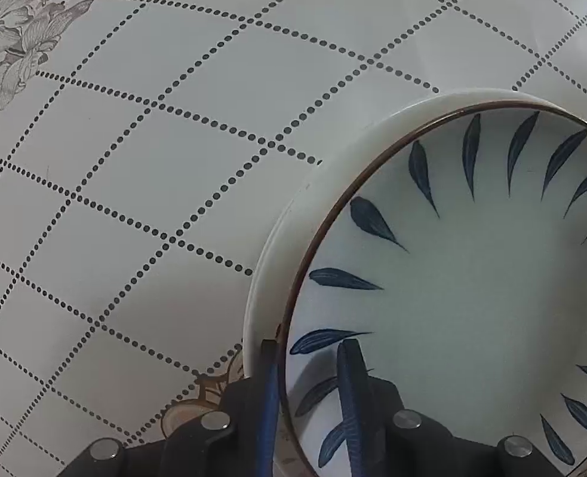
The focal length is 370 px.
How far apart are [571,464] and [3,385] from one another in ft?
1.080

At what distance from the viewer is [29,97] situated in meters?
0.159

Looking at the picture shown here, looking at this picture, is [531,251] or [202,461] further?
[531,251]

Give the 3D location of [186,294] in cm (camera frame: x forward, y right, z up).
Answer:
(16.0, -4.9, -2.5)

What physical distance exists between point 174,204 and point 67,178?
6.4cm

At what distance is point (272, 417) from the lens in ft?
0.269

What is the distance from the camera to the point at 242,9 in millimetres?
154

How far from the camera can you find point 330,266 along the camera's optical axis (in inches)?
4.52

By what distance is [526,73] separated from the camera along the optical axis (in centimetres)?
15.1

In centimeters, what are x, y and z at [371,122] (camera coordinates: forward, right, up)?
(15.5, 3.4, 5.2)

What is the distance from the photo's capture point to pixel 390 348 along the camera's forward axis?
132mm

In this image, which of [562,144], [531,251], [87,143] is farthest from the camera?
[87,143]

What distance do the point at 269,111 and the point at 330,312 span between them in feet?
0.301

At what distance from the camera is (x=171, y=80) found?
157 millimetres

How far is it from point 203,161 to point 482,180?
116mm

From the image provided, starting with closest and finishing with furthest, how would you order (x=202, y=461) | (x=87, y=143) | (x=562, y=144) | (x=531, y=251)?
(x=202, y=461), (x=562, y=144), (x=531, y=251), (x=87, y=143)

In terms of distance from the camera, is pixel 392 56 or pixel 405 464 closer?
pixel 405 464

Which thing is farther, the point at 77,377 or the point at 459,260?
the point at 77,377

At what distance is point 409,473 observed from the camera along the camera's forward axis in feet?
0.198

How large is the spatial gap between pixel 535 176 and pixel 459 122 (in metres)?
0.047

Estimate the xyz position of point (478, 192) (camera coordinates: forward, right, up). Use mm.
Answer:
(126, 70, 18)

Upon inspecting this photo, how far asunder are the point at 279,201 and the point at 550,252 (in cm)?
12.5

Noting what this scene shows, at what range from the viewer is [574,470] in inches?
4.46
